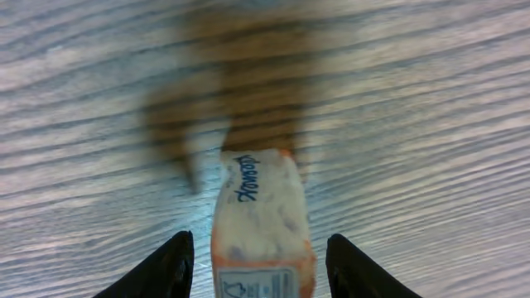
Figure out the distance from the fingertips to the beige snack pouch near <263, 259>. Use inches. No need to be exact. I estimate 1 inch.
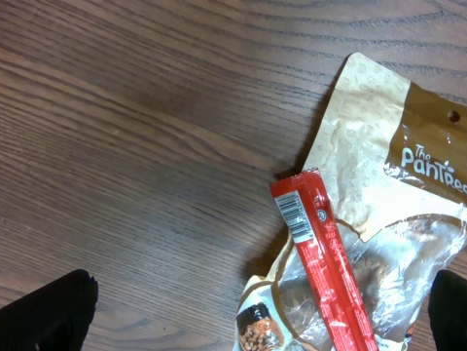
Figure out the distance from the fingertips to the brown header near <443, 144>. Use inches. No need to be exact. I estimate 6 inches.
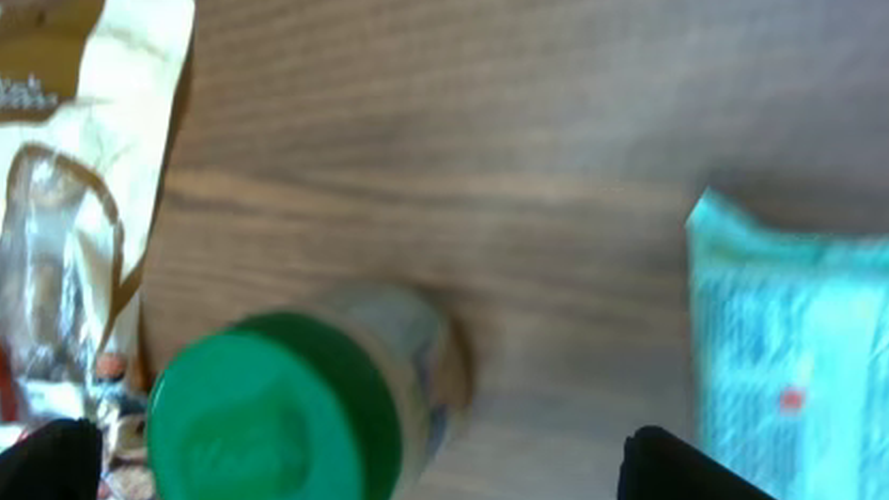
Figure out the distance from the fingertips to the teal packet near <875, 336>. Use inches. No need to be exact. I estimate 5 inches.
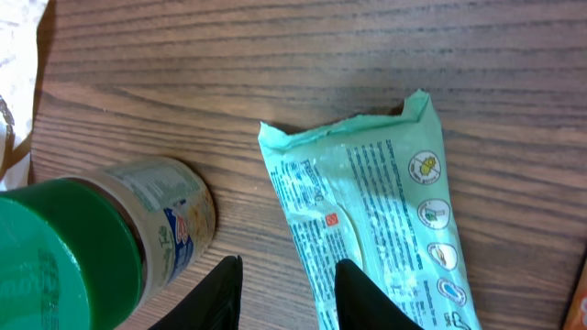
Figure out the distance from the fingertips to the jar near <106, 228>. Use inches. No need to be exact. I estimate 3 inches.
